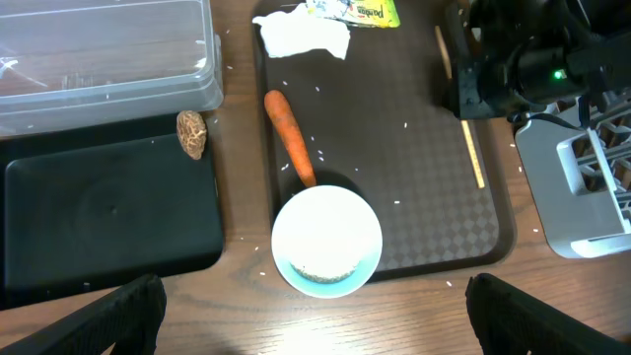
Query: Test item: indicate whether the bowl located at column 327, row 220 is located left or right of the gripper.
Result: right
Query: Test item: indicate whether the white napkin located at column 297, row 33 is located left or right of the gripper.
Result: left
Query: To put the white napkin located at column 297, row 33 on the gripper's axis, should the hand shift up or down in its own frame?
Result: up
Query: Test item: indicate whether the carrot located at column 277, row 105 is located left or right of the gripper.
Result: left
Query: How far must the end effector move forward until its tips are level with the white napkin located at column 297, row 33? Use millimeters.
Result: about 406 millimeters
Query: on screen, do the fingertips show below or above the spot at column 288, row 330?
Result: above
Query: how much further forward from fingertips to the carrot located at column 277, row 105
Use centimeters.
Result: about 32.7 centimeters
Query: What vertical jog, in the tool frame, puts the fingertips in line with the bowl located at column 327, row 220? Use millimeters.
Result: 139 millimeters down
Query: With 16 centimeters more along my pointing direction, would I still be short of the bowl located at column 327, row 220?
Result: yes
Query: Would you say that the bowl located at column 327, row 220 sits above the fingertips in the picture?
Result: yes
